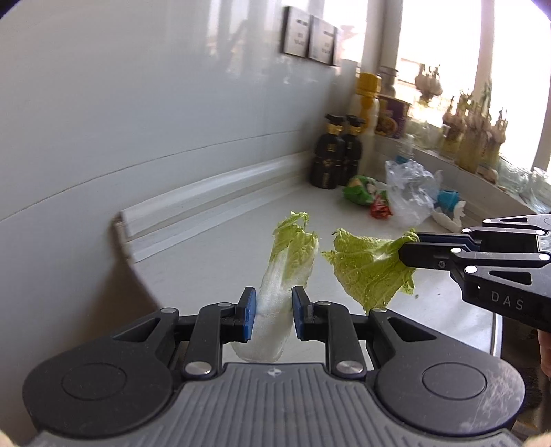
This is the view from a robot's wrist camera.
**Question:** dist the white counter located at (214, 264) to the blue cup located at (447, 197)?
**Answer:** About 43.0 cm.

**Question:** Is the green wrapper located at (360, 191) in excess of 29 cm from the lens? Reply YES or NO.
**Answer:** YES.

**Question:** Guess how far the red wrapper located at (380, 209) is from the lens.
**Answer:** About 39.1 cm.

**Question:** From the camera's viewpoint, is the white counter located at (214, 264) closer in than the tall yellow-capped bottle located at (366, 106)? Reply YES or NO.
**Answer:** YES.

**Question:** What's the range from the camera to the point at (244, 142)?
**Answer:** About 34.1 cm.

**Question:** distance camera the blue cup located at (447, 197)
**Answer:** About 40.0 cm.

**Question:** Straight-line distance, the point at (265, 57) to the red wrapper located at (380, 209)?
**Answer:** About 29.6 cm.

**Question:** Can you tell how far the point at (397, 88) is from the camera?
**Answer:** About 46.4 cm.

